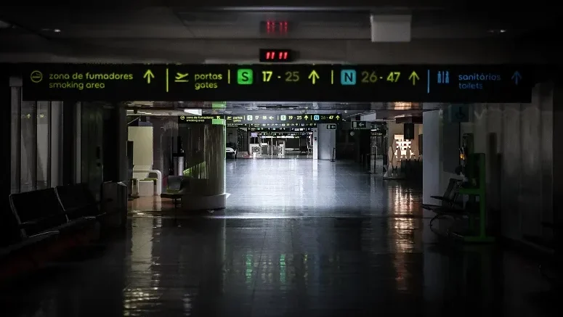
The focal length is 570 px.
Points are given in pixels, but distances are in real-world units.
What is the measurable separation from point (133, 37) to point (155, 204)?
8043 millimetres

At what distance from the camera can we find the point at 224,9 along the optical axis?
7.21 metres

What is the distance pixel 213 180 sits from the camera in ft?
50.6

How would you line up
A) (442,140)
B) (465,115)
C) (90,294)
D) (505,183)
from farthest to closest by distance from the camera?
(442,140), (465,115), (505,183), (90,294)

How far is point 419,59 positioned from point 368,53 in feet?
2.85

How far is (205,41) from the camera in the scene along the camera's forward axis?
9711 mm

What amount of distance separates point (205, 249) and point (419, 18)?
16.5ft

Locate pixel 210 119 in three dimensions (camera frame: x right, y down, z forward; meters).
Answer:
(-3.15, -1.74, 25.25)

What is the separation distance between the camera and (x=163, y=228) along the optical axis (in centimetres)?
1208

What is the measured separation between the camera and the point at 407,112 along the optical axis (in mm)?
19172

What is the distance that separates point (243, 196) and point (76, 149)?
773 centimetres

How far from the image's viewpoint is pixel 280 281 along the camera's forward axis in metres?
7.37

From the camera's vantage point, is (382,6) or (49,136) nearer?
(382,6)

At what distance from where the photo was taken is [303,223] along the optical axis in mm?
12891

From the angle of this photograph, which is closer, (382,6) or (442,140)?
(382,6)

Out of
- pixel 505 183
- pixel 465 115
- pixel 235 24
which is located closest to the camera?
pixel 235 24

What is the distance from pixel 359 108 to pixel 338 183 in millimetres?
9348

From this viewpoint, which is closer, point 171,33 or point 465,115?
point 171,33

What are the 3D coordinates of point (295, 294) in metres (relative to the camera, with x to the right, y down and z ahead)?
(0.16, 1.61, 6.73)

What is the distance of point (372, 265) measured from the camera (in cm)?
830

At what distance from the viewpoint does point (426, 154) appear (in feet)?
54.3

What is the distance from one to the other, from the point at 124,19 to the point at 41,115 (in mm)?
5274

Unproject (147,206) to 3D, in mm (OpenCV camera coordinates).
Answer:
(-3776, 1355, 16125)
